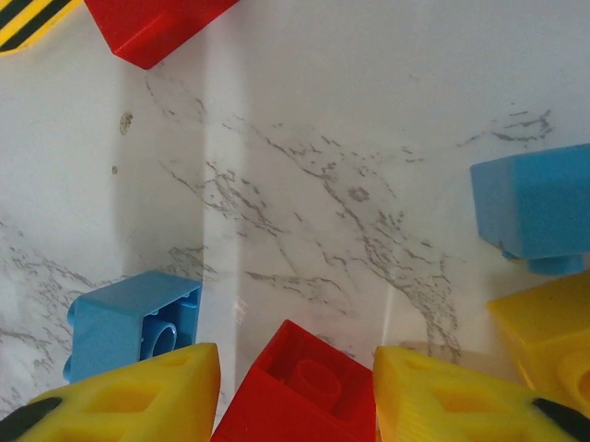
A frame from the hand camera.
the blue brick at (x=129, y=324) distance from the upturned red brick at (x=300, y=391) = 4.6 centimeters
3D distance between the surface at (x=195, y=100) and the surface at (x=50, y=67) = 5.6 centimeters
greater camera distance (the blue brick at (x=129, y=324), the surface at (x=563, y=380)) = the blue brick at (x=129, y=324)
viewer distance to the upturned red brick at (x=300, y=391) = 9.3 centimeters
